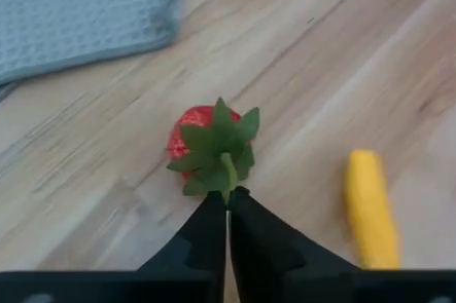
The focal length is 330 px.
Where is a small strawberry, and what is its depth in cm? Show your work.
Position in the image: (209, 148)
Opposite edges: (169, 141), (252, 154)
Span in the image = √((252 − 169)² + (154 − 141)²) = 84 px
Real span ≈ 3.4 cm
Depth = focal length × real span ÷ span in the image = 330 × 3.4 ÷ 84 = 13.4 cm
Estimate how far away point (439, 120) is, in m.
0.15
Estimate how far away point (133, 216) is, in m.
0.14
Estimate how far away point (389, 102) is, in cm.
15.6
